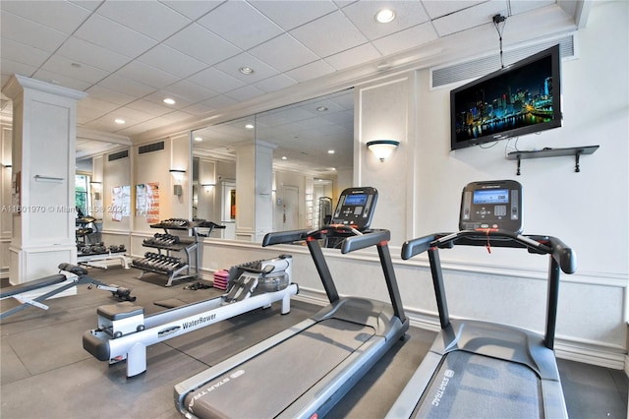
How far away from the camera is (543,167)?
2908 millimetres

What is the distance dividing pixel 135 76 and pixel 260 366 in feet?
14.0

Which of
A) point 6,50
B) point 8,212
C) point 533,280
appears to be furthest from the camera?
point 8,212

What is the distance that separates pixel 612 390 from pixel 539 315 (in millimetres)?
723

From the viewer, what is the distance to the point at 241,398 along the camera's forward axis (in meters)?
1.85

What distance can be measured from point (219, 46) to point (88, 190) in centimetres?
875

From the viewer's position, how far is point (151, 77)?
4.29 meters

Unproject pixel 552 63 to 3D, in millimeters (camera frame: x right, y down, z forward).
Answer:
(1909, -1169, 2393)

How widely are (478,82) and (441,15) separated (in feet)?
2.43

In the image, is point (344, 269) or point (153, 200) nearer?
point (344, 269)

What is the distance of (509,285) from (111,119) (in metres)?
7.51

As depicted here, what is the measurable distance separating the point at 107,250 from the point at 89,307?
2289mm

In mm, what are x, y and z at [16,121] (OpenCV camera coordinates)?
(-4732, -1395, 4738)

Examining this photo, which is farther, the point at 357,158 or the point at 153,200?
the point at 153,200

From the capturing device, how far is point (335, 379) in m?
2.04

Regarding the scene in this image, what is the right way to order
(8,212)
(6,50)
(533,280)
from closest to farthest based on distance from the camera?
1. (533,280)
2. (6,50)
3. (8,212)

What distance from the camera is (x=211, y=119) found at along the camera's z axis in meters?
6.00

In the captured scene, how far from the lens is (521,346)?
2291 millimetres

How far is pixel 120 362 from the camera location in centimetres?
270

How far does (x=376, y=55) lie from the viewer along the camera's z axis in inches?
144

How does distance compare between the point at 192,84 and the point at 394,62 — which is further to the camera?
the point at 192,84

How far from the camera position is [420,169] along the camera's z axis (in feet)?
11.8

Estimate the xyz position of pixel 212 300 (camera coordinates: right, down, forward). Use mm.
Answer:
(-1173, 1048, 3443)
